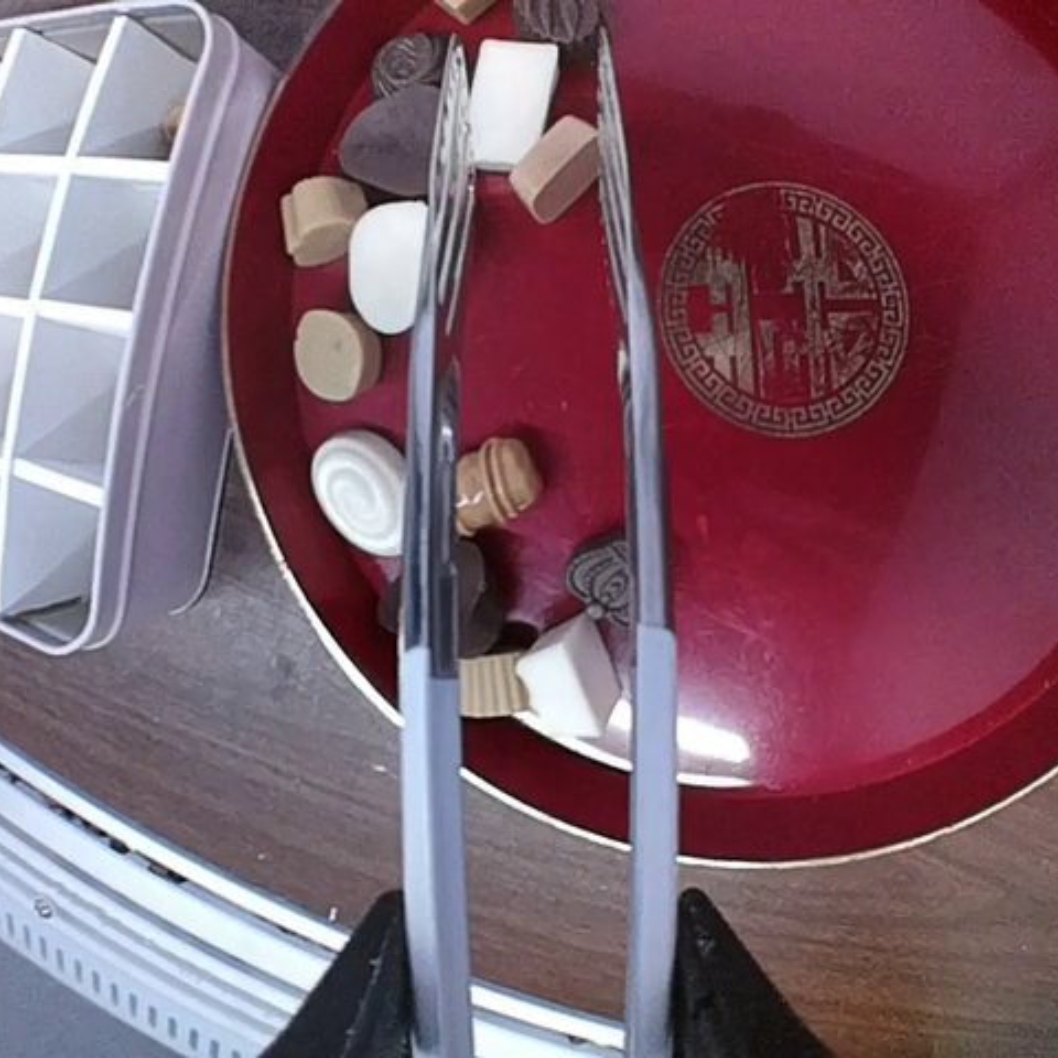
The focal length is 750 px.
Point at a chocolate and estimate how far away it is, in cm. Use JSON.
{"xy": [358, 488], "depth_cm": 19.7}
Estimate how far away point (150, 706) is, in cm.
23.9
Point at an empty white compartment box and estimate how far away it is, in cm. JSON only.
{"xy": [179, 329], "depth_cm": 17.7}
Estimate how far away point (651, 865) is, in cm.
8.2
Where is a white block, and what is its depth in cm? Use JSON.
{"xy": [514, 100], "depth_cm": 17.4}
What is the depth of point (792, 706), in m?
0.20
